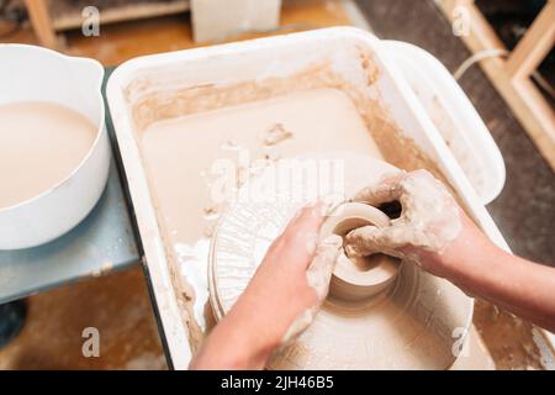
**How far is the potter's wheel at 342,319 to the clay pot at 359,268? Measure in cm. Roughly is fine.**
6 centimetres.

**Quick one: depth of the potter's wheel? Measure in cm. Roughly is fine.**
83 centimetres.

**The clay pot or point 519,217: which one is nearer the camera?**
The clay pot.

